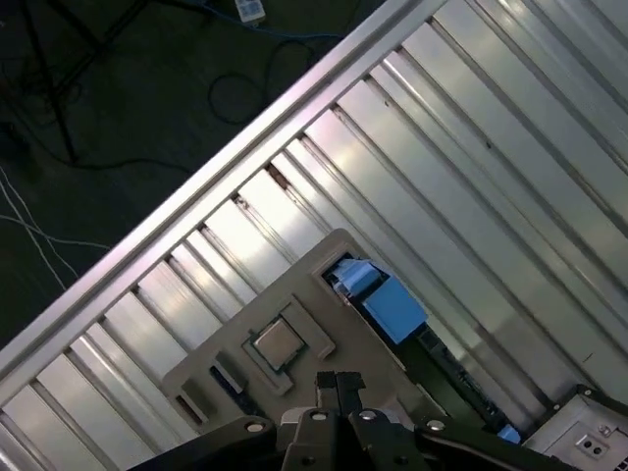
Operator: Could you estimate how far pixel <308, 46> is from the camera? In cm, please.
Robot: ~120.3 centimeters
Operator: Say the depth of pixel <49, 204>. In cm, please.
Robot: ~117.6 centimeters
Operator: For pixel <227, 67> and pixel <327, 199>, which is farther from the camera?
Robot: Pixel <227, 67>
Operator: Depth estimate for pixel <321, 360>, please. In cm, please.
Robot: ~33.1 centimeters
Operator: Say how far pixel <99, 135> is from pixel <308, 46>. In cm, please.
Robot: ~69.8 centimeters
Operator: pixel <311, 308> vs pixel <99, 135>, which is further away
Robot: Pixel <99, 135>
Operator: Estimate the distance that separates pixel <321, 360> and pixel <49, 204>. In cm, please.
Robot: ~118.7 centimeters
